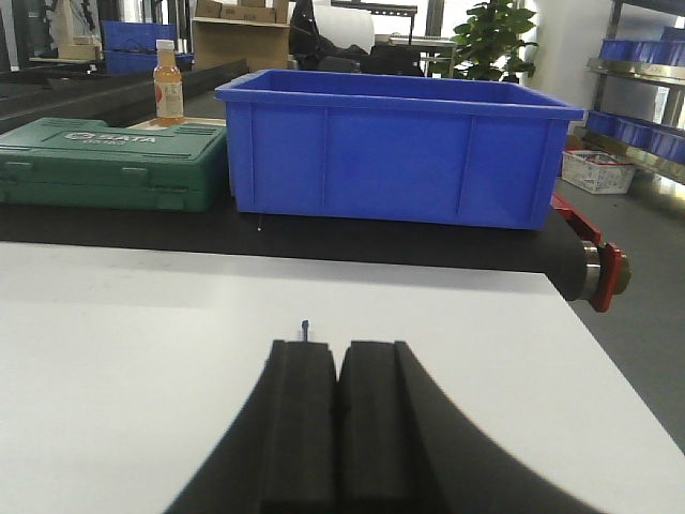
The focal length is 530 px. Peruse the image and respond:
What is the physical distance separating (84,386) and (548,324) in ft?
1.517

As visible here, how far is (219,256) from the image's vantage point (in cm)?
71.1

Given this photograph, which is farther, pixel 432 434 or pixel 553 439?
pixel 553 439

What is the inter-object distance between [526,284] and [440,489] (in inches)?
25.24

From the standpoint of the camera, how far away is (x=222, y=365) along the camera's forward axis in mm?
487

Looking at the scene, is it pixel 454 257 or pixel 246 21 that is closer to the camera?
pixel 454 257

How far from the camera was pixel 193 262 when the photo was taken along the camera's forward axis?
689mm

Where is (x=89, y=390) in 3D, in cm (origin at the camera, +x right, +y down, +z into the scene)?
(-21.1, 12.6, 44.8)

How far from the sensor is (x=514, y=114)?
0.671m

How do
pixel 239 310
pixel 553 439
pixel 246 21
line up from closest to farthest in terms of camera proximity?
pixel 553 439, pixel 239 310, pixel 246 21

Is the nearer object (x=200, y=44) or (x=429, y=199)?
(x=429, y=199)

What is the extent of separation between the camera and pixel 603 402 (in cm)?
46.7

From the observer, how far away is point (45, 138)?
0.802 metres

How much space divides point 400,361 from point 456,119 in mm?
617

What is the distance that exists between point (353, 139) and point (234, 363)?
0.344 meters

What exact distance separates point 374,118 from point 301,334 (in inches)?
11.95

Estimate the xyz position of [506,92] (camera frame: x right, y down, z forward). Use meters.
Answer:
(0.299, -0.269, 0.974)

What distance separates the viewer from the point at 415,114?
2.236 feet

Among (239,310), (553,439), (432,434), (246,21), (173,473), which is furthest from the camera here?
(246,21)

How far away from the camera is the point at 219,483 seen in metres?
0.073

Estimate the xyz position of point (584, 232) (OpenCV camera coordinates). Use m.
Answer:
(0.356, -0.010, 0.786)

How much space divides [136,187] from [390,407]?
71.0 centimetres

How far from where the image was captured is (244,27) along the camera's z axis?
251.8 centimetres
